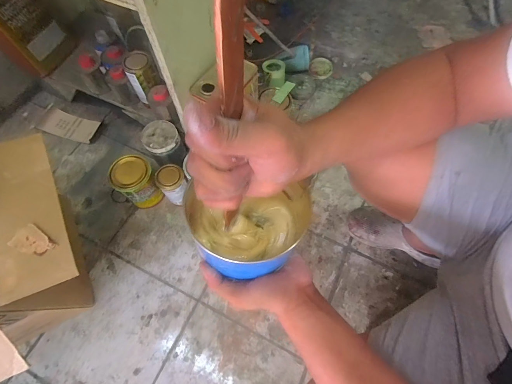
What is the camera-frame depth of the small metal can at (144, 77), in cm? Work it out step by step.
Opposite edges: (124, 57), (148, 103)
Real size across the view: about 13.6 cm
Size in pixels = sqrt((148 - 124)^2 + (103 - 57)^2) = 52 px
Focal length: about 250 px
Depth = focal length * real size / size in pixels = 250 * 13.6 / 52 = 65.4 cm
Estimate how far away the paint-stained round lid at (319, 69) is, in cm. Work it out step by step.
Opposite edges: (309, 68), (333, 68)
Real size across the view: about 9.3 cm
Size in pixels = 333 - 309 = 24 px
Depth = focal length * real size / size in pixels = 250 * 9.3 / 24 = 96.9 cm
